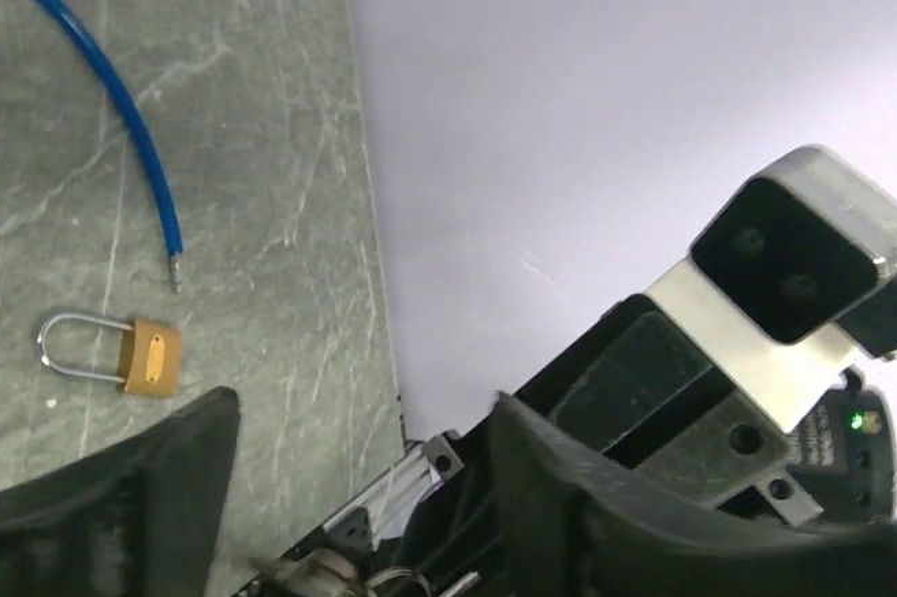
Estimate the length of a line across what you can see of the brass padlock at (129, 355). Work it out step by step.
Real size ≈ 10.3 cm
Opposite edges: (39, 346), (179, 361)
Apparent size = sqrt((179 - 39)^2 + (361 - 346)^2) = 141 px
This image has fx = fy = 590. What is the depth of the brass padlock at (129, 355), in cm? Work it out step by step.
Depth = focal length * real size / apparent size = 590 * 10.3 / 141 = 43.1 cm
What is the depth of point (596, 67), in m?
0.694
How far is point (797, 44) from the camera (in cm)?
60.3
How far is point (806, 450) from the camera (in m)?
0.214
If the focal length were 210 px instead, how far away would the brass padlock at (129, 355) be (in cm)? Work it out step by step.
Depth = focal length * real size / apparent size = 210 * 10.3 / 141 = 15.3 cm
